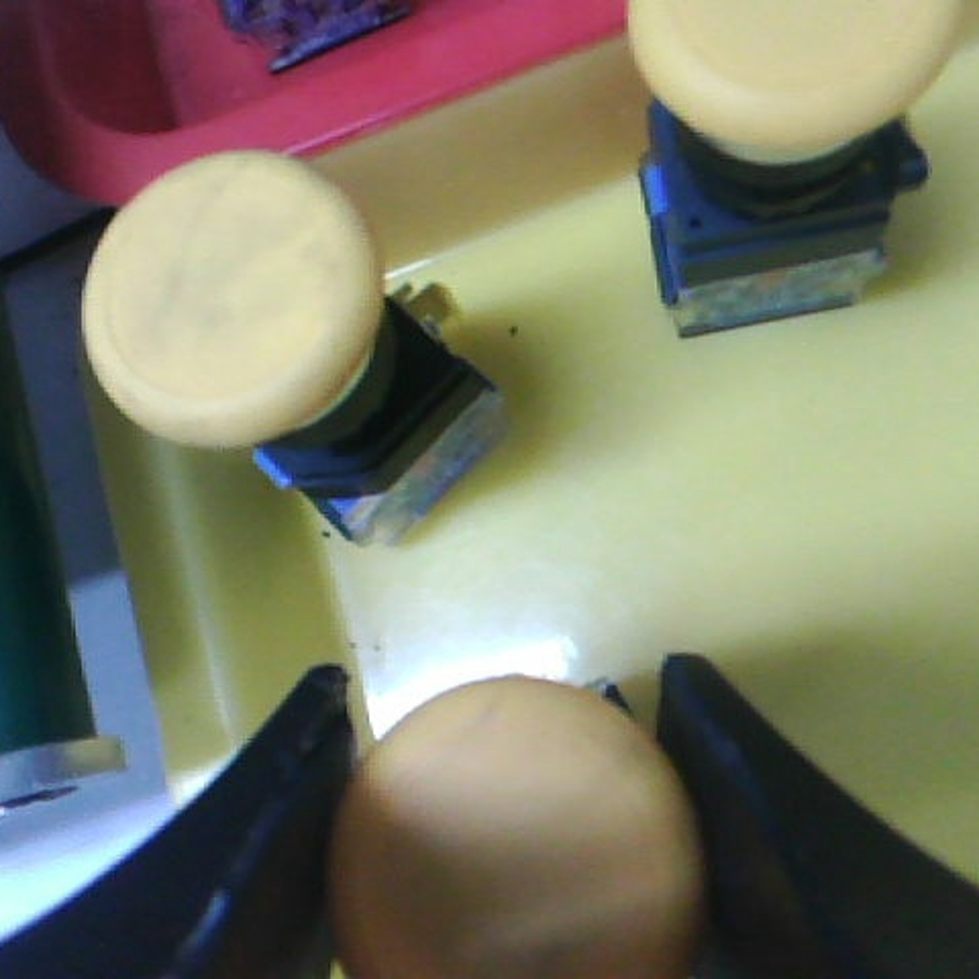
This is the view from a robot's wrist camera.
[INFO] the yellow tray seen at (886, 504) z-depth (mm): 177
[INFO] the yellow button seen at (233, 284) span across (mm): 37
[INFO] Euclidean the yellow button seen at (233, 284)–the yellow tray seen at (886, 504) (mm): 118
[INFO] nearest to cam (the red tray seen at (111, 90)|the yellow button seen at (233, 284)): yellow button
